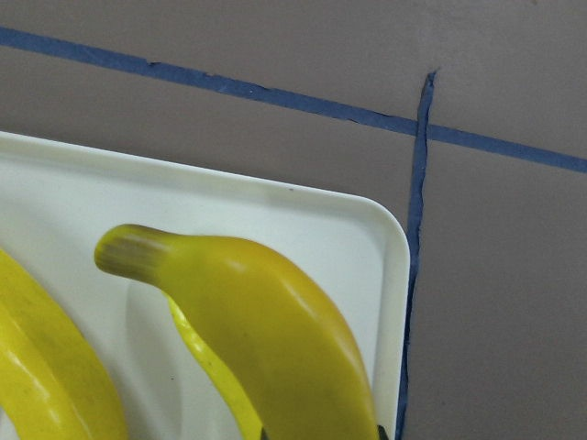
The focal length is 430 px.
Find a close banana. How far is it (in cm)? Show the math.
Position in the image: (260, 312)
Opposite edges: (220, 357), (305, 273)
Size in pixels = √((305 - 220)² + (357 - 273)²) = 120 px
Physical size ≈ 3.6 cm
Distance = focal length · physical size / size in pixels = 430 · 3.6 / 120 = 12.9 cm
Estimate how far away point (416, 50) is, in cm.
27.3
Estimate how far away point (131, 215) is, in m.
0.222
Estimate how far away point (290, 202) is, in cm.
24.0
